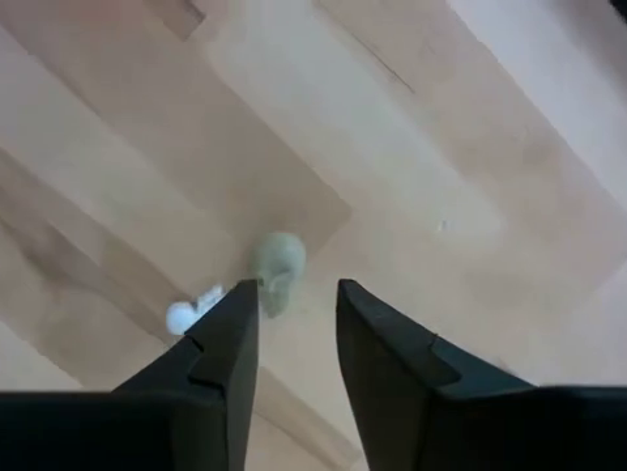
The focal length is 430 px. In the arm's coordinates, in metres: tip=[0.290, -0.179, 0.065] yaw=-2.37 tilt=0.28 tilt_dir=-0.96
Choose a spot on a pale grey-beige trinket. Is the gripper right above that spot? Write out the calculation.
Pale grey-beige trinket: pixel (277, 262)
Spot straight below the gripper: (282, 262)
Error right in the picture ≈ -0.001 m
Error up in the picture ≈ 0.000 m
Picture right, in the arm's axes = (cos(yaw), sin(yaw)) = (cos(-2.37), sin(-2.37)) = (-0.717, -0.697)
Picture up, in the arm's axes = (-sin(yaw), cos(yaw)) = (0.697, -0.717)
Move = error right × picture right + error up × picture up = -0.001 × (-0.717, -0.697) + 0.000 × (0.697, -0.717) = (0.001, 0.001) m
New position = tip + move = (0.290, -0.179) + (0.001, 0.001) = (0.291, -0.178) m
Distance to move = √(0.001² + 0.001²) = 0.001 m
Lined up (within 0.02 m)? 0.001 < 0.02, so yes
